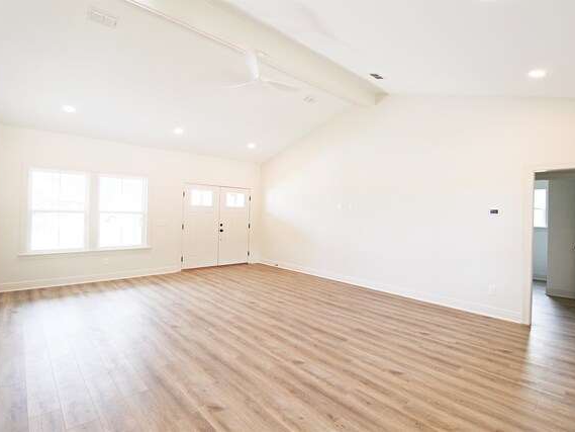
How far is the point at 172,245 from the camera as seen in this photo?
273 inches

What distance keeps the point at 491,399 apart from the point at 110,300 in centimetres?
496

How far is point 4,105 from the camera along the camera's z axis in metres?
4.53

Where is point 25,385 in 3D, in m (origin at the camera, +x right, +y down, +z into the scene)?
(-2.05, 1.33, 2.36)

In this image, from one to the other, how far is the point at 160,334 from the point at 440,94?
17.2 feet

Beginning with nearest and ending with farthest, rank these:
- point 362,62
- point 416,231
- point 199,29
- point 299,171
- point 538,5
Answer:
point 538,5 → point 199,29 → point 362,62 → point 416,231 → point 299,171

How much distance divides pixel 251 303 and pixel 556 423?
3.57m

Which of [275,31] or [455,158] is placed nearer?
[275,31]

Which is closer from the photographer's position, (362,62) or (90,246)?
(362,62)

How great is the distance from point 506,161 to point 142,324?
17.3 feet

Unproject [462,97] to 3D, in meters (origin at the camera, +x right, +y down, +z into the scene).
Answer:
(2.69, -1.82, 4.49)

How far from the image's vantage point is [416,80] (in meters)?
4.25

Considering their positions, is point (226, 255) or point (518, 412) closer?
point (518, 412)

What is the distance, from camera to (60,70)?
3.88 m

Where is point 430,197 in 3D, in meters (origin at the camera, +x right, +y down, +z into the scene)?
(2.39, -0.30, 4.88)

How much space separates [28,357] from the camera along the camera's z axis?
112 inches

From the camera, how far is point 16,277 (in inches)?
203

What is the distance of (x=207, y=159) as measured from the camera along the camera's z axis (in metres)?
7.54

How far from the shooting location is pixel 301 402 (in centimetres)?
216

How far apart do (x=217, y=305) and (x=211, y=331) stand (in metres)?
1.03

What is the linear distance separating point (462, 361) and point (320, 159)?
4.91 metres

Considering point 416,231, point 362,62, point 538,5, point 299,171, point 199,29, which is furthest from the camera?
point 299,171

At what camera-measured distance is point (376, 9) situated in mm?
2615
